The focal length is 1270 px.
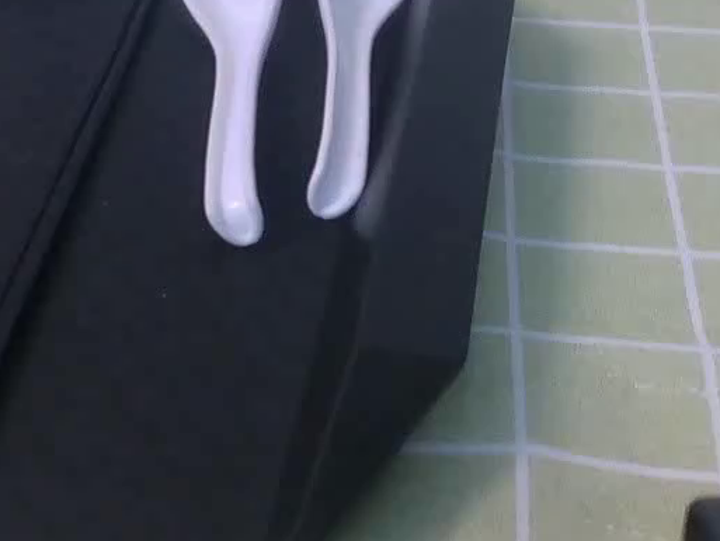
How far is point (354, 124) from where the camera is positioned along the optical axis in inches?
13.67

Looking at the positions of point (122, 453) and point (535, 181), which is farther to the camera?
point (535, 181)

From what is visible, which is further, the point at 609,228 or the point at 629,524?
the point at 609,228

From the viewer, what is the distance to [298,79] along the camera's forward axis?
387 mm

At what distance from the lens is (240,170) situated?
1.093ft

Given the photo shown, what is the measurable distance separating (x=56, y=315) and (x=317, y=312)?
0.064 m

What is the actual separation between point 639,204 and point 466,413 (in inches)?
3.88

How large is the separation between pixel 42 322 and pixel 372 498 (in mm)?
92

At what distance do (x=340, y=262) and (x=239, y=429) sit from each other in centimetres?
5.8

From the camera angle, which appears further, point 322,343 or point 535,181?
point 535,181

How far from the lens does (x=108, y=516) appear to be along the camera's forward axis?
26.6 cm

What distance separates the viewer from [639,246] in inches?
13.74

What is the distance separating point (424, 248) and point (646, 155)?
0.114 meters

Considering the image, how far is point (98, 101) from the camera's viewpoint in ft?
1.219

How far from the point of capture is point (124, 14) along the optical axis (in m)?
0.409

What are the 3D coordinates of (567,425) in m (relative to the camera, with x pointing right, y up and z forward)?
(0.048, -0.036, 0.298)

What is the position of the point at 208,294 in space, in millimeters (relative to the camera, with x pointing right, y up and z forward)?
(-38, -6, 317)

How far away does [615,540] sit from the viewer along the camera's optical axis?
275 millimetres

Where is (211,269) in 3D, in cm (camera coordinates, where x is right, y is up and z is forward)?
(-3.8, 0.0, 32.3)

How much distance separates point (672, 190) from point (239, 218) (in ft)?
0.423

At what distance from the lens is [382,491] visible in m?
0.280
